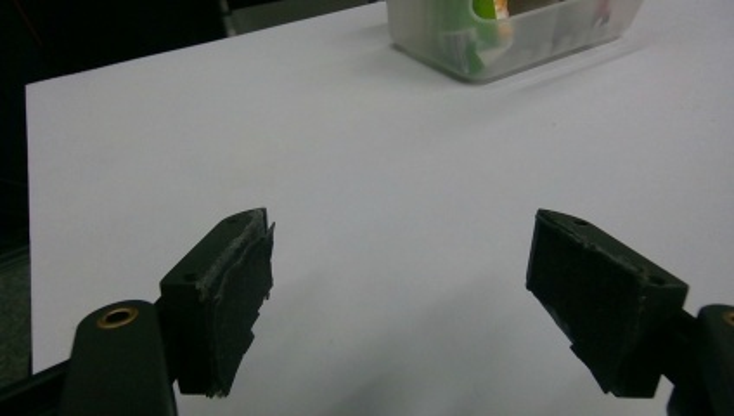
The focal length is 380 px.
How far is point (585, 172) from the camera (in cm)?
21.6
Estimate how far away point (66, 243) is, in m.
0.190
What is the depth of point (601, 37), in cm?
35.0
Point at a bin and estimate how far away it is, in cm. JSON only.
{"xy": [450, 52], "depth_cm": 29.9}
